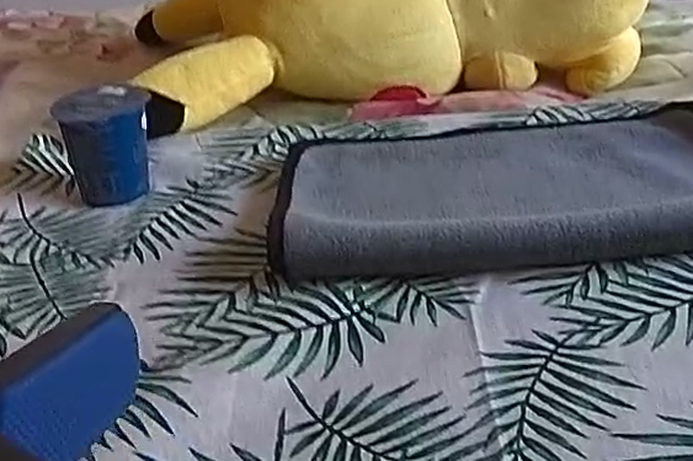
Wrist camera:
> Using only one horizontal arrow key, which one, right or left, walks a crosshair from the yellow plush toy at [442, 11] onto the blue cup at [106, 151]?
left
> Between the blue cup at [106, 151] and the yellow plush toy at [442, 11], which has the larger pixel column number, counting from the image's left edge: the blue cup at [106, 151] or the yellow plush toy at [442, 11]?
the yellow plush toy
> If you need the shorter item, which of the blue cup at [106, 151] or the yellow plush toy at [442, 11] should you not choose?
the yellow plush toy
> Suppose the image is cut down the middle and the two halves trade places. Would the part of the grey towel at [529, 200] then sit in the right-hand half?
no
